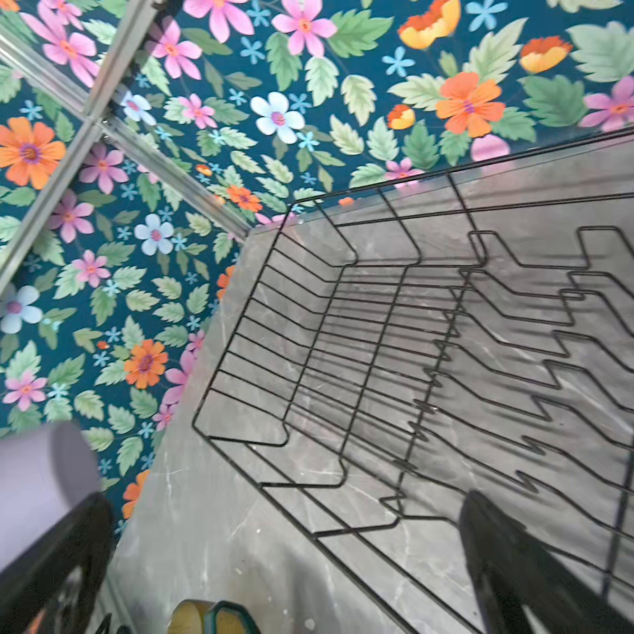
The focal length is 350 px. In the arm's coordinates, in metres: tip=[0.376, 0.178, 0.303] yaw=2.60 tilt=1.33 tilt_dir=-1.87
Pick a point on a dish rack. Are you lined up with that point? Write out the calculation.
Dish rack: at (499, 328)
Where the gripper would land if lowered vertically: (569, 599)
Offset right in the image ≈ 0.039 m (as if seen from straight overhead; perspective puts the point's pixel left of the landing spot)
Offset up in the image ≈ 0.199 m
Image right, in the arm's axes = (cos(yaw), sin(yaw)) = (cos(2.60), sin(2.60)) = (-0.857, 0.516)
Image up, in the arm's axes = (-sin(yaw), cos(yaw)) = (-0.516, -0.857)
Move = offset right · image right + offset up · image up = 0.039 · (-0.857, 0.516) + 0.199 · (-0.516, -0.857) = (-0.136, -0.150) m
Target = tip + move = (0.376, 0.178) + (-0.136, -0.150) = (0.240, 0.028) m
Length of the move = √((-0.136)² + (-0.150)²) = 0.202 m
Lined up (within 0.02 m)? 0.202 ≥ 0.02, so no
